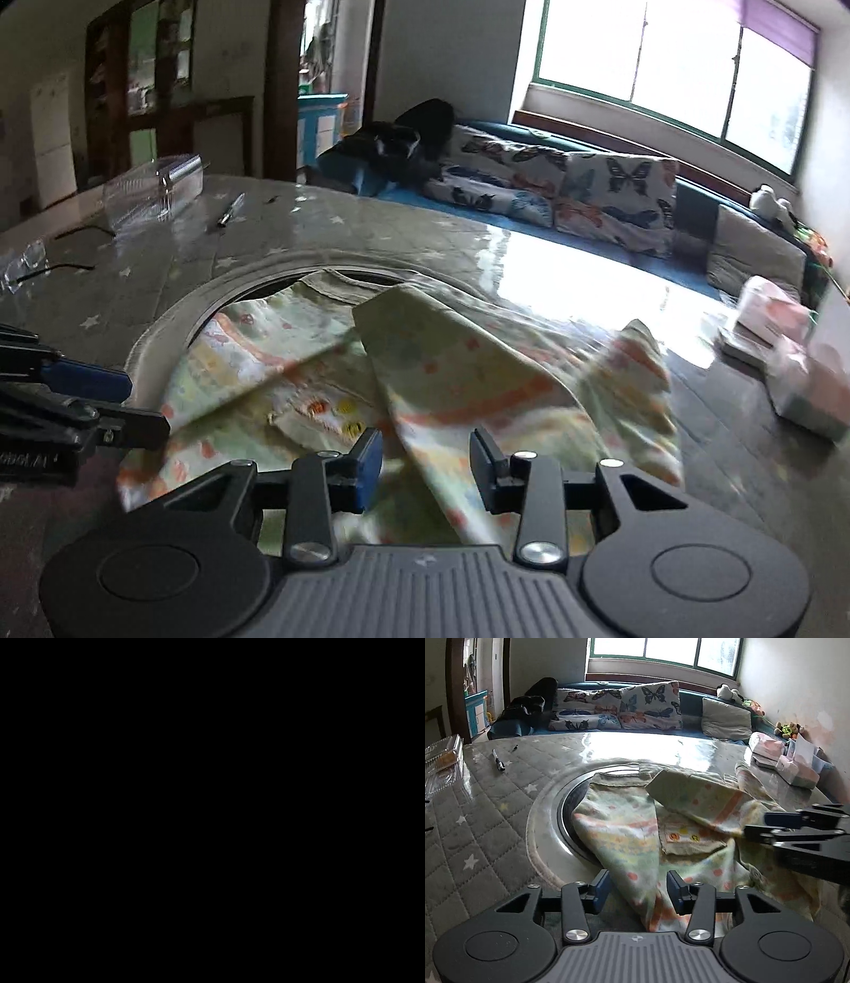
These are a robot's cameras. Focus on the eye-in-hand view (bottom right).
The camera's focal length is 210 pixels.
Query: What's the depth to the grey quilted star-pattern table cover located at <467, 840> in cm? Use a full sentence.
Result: The image puts the grey quilted star-pattern table cover located at <467, 840> at a depth of 21.4cm.
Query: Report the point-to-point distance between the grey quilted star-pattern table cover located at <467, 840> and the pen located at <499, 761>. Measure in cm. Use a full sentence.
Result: The distance separating the grey quilted star-pattern table cover located at <467, 840> and the pen located at <499, 761> is roughly 22.6cm.
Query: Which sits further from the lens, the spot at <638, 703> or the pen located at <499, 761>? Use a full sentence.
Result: Of the pen located at <499, 761> and the spot at <638, 703>, the one farther from the camera is the spot at <638, 703>.
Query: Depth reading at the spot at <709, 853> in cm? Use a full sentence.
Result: The spot at <709, 853> has a depth from the camera of 24.2cm.
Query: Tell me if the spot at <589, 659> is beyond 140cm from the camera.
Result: Yes.
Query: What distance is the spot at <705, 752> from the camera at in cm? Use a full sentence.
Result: The range from the camera to the spot at <705, 752> is 52.6cm.
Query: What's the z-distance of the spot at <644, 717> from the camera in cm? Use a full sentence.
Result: The distance from the camera to the spot at <644, 717> comes out to 173.5cm.
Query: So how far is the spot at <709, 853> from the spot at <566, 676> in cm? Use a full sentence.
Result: The real-world distance between the spot at <709, 853> and the spot at <566, 676> is approximately 209.2cm.
